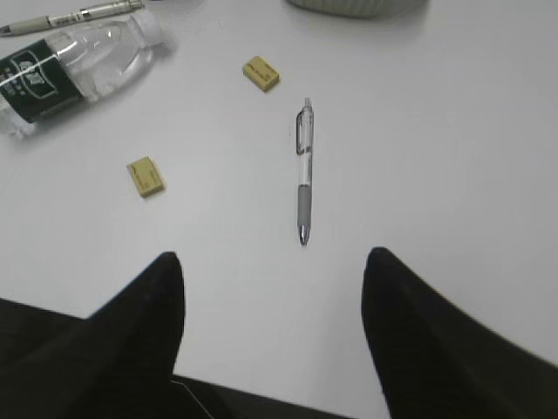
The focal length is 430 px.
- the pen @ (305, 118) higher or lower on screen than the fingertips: Higher.
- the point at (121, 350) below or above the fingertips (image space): Below.
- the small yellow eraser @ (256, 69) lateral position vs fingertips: 0.5 inches to the left.
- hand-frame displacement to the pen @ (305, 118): 1.3 inches to the right, 1.2 inches down and 11.9 inches forward.
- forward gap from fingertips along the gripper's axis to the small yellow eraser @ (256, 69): 13.2 inches.
